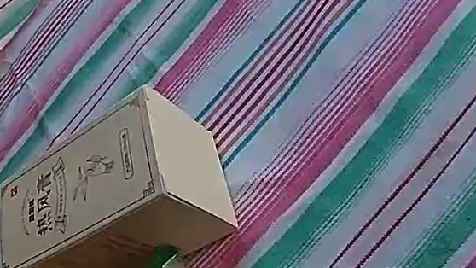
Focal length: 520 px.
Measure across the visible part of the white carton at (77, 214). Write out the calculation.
True size ≈ 10.8 cm
Opposite edges: (0, 252), (215, 146)
Size in the image = √((215 - 0)² + (252 - 146)²) = 240 px
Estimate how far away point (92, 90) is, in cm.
31.1
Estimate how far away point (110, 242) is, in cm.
19.9
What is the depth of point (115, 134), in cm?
20.6
